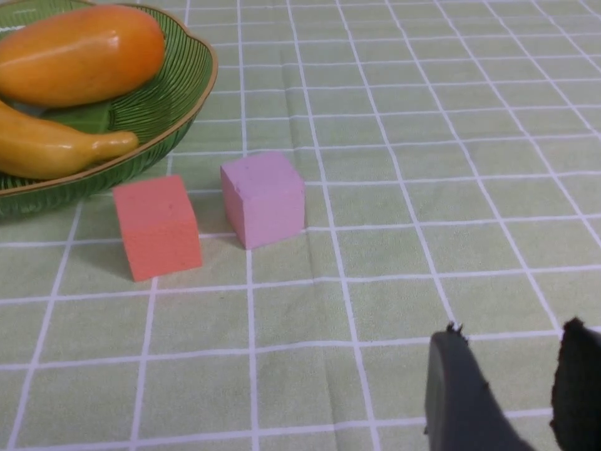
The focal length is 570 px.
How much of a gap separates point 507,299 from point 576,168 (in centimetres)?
13.0

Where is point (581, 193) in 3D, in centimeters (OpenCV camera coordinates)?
(16.9, -1.9, 34.7)

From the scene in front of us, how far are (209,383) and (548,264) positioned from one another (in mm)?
186

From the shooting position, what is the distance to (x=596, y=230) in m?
0.32

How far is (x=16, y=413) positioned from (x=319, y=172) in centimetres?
21.2

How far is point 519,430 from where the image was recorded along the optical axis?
235mm

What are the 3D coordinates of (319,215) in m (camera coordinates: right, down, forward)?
(0.011, -0.006, 0.328)

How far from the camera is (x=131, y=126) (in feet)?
1.27

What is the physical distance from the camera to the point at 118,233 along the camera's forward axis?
31.4cm

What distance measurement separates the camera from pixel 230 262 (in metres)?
0.30

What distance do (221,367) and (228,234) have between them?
0.282ft

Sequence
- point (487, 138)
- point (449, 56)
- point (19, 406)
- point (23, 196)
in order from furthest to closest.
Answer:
point (449, 56), point (487, 138), point (23, 196), point (19, 406)

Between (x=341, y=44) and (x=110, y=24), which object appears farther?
(x=341, y=44)

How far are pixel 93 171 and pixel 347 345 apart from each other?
15.7 cm

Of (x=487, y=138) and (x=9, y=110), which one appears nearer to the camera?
(x=9, y=110)

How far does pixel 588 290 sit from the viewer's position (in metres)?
0.29

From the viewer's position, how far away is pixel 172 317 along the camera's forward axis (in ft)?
0.89

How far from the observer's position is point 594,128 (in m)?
0.40

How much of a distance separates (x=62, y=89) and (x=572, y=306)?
315mm

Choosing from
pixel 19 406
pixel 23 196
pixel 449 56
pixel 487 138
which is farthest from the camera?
pixel 449 56

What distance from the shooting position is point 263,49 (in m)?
0.48

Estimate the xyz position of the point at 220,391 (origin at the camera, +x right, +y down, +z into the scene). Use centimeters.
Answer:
(-3.4, 7.1, 24.3)

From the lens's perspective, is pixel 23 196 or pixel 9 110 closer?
pixel 23 196
